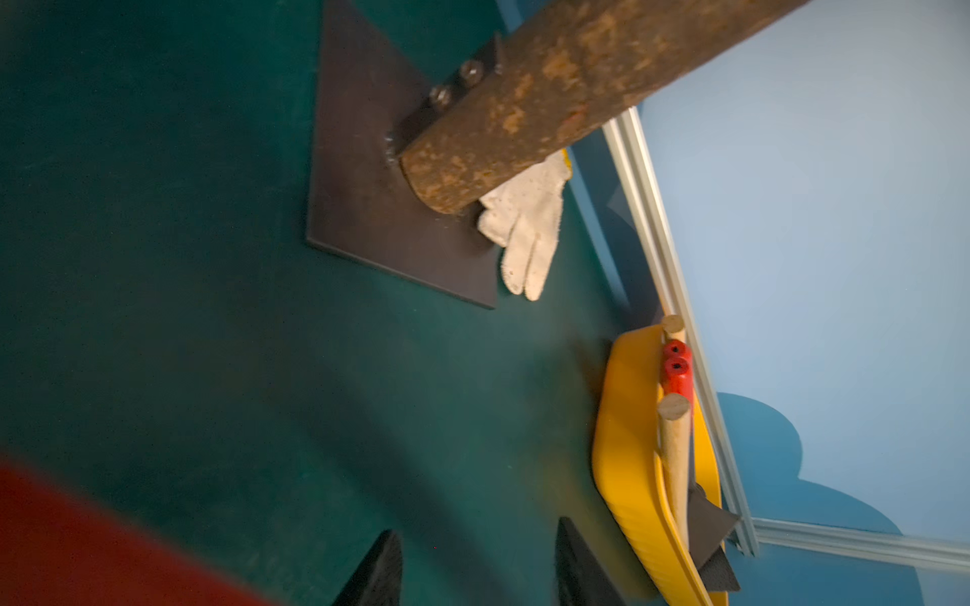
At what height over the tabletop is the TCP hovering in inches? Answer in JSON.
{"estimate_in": 3.1}

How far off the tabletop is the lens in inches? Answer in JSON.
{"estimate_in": 5.7}

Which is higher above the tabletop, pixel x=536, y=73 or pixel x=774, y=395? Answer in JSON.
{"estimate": "pixel x=774, y=395"}

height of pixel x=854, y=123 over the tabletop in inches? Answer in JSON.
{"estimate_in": 9.3}

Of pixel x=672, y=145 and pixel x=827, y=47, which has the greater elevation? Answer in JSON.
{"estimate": "pixel x=827, y=47"}

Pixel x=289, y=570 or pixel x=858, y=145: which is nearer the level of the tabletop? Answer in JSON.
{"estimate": "pixel x=289, y=570"}

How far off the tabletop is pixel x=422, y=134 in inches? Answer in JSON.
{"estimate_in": 0.9}

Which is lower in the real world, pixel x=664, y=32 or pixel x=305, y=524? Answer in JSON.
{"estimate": "pixel x=305, y=524"}

